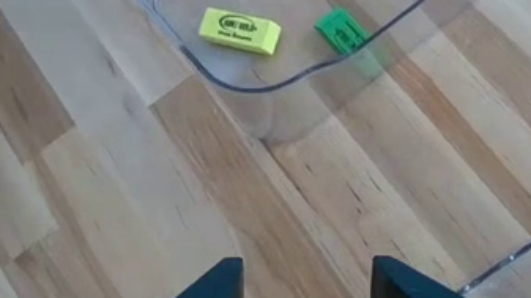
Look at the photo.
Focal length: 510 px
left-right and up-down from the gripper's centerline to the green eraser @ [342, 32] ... right: 38mm; up: 36mm
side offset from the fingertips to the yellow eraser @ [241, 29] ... left: 26mm
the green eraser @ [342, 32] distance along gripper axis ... 239mm
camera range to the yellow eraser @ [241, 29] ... 326mm
